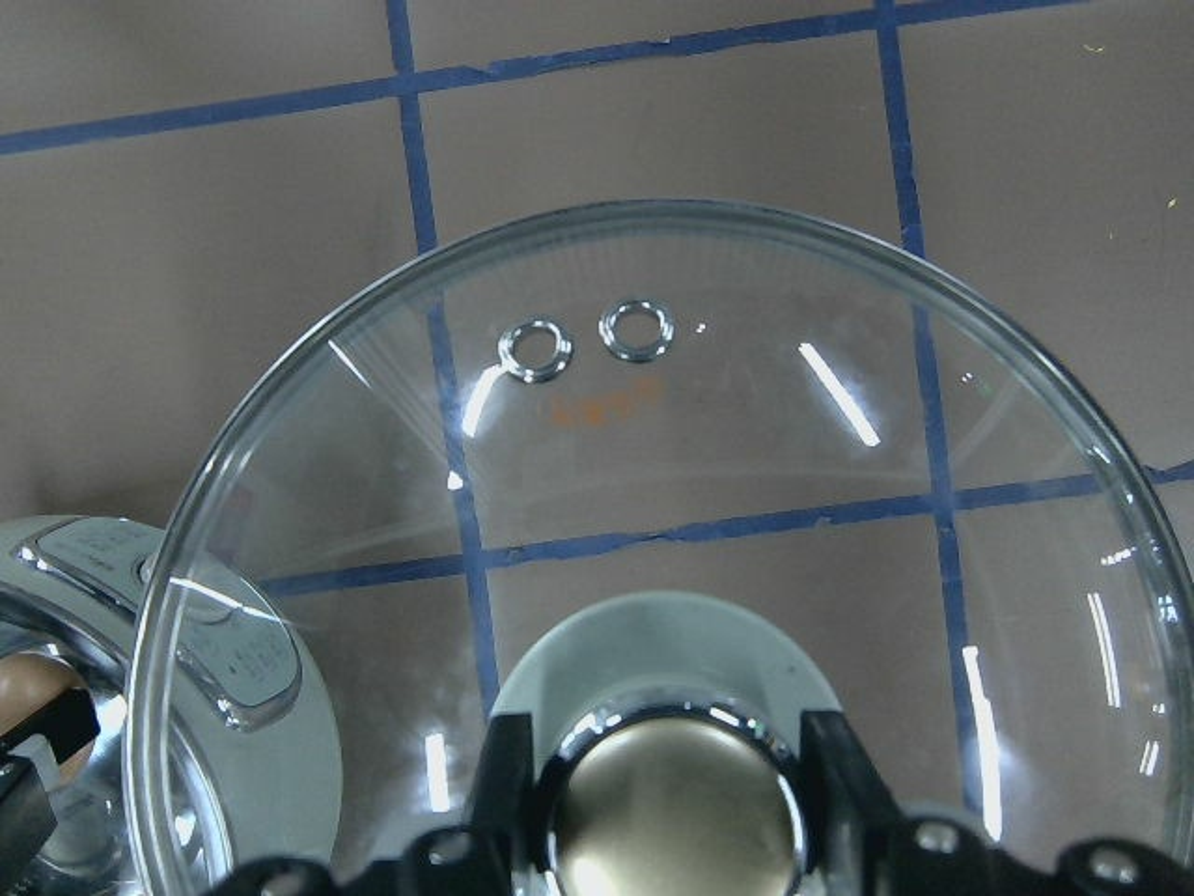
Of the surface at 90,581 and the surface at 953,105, the surface at 953,105 is lower.
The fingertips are 0.269m off the table.
